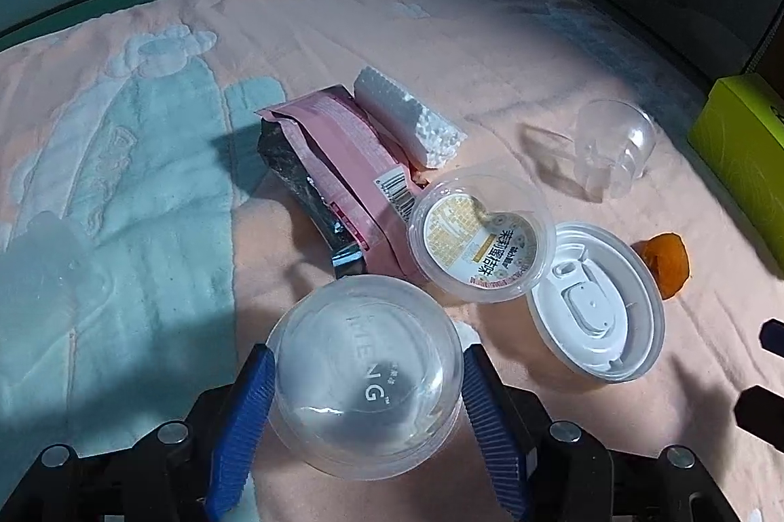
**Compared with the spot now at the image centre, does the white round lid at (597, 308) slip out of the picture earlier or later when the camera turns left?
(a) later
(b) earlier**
b

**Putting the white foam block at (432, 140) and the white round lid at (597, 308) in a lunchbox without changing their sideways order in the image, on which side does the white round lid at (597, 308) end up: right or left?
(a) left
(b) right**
b

